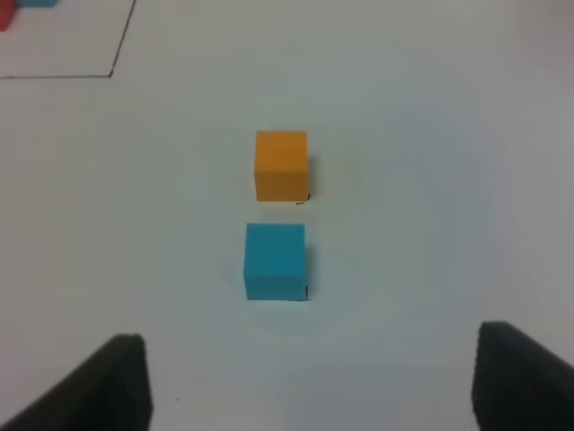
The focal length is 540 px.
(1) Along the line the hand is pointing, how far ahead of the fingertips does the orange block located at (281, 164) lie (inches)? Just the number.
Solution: 11.7
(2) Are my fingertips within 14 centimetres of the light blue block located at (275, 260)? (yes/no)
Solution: no
